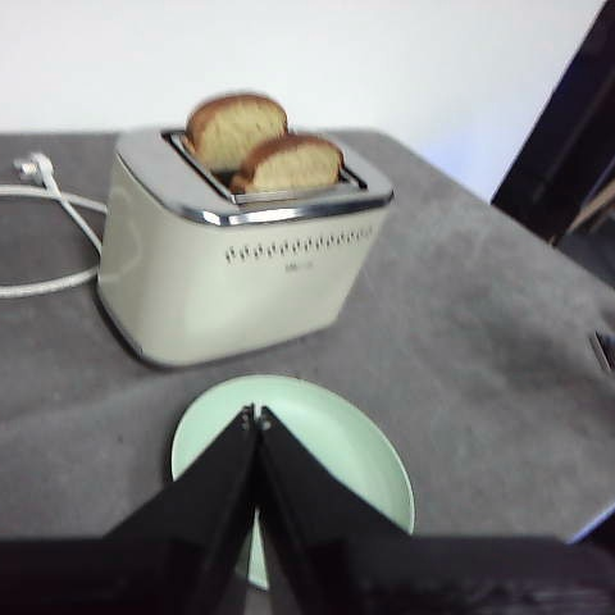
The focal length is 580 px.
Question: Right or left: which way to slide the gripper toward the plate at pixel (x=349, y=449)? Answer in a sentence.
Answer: Horizontally, the plate at pixel (x=349, y=449) is offset from the gripper to the right.

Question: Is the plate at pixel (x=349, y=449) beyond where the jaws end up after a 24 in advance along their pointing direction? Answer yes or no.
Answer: No

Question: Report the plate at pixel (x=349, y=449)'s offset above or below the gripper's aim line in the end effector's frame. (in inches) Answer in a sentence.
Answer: The up/down move of the end effector in its own frame that lines it up with the plate at pixel (x=349, y=449) is 8.8 in down.

